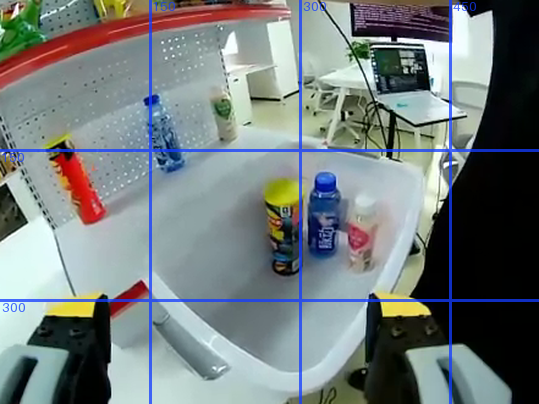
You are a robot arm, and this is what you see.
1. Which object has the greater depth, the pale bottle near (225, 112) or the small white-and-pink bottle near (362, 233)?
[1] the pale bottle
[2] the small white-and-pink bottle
1
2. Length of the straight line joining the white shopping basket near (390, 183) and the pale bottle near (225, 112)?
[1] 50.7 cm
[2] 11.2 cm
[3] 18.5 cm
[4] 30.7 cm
1
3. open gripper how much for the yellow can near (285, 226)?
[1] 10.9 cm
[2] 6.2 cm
2
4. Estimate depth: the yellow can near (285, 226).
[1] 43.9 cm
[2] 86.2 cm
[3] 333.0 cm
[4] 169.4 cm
1
